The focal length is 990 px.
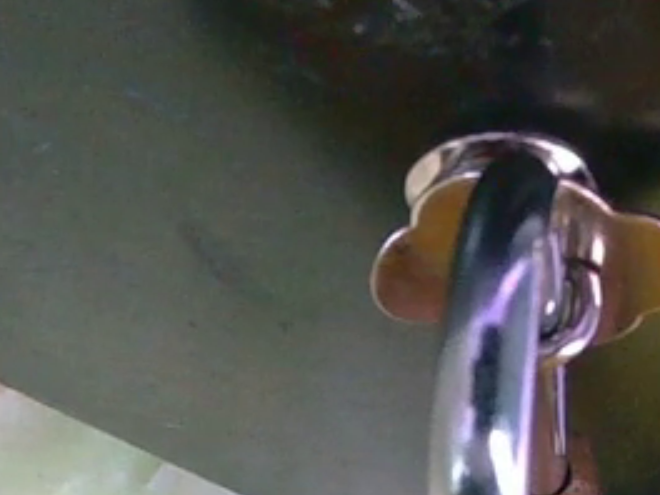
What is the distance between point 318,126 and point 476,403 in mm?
24

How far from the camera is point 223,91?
0.226ft

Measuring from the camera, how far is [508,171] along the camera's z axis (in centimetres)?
6.5

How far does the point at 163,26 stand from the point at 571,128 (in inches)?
1.07

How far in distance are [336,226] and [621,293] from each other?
0.077 ft

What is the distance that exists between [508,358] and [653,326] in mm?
34

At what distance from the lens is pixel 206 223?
83mm

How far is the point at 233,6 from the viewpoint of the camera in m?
0.062

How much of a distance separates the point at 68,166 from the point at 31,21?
0.015 metres

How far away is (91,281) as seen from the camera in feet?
0.312

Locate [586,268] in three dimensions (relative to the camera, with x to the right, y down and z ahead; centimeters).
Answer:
(1.9, 0.2, 7.1)

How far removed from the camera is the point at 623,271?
0.071 m

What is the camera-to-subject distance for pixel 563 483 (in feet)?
0.274

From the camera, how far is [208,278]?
3.62 inches

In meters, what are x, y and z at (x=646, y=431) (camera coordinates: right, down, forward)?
(0.035, 0.021, 0.106)

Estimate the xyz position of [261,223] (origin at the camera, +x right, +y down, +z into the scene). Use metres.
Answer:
(-0.005, -0.002, 0.082)

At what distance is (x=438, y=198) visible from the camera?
68 millimetres
